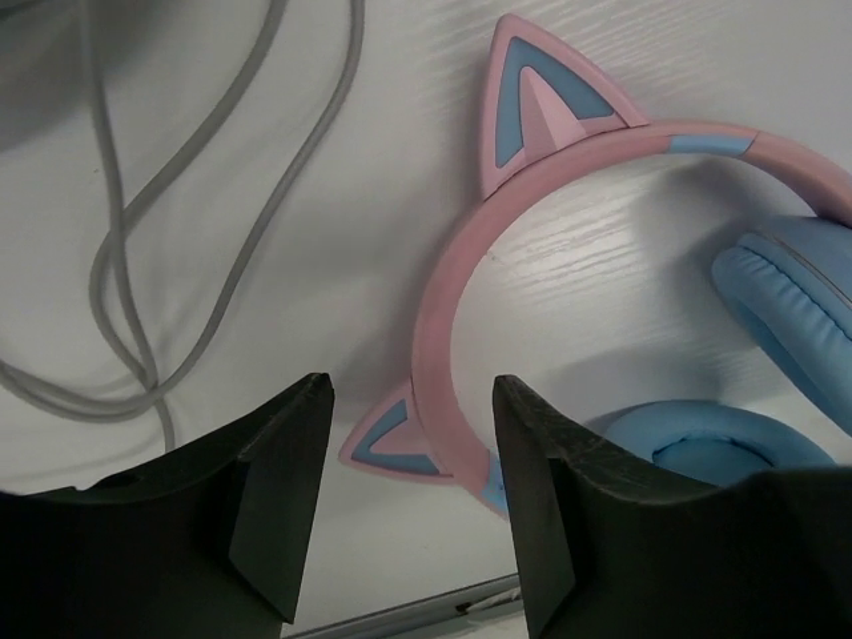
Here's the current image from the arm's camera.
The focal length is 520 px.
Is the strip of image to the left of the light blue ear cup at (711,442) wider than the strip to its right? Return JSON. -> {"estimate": "yes"}
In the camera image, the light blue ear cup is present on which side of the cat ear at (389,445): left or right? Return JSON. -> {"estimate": "right"}
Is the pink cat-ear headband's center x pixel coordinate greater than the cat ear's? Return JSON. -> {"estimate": "yes"}
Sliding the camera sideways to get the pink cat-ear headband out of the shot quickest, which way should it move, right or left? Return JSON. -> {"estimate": "left"}
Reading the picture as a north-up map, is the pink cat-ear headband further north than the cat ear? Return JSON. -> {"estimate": "yes"}
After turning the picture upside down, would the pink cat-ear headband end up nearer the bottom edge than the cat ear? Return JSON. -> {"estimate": "yes"}
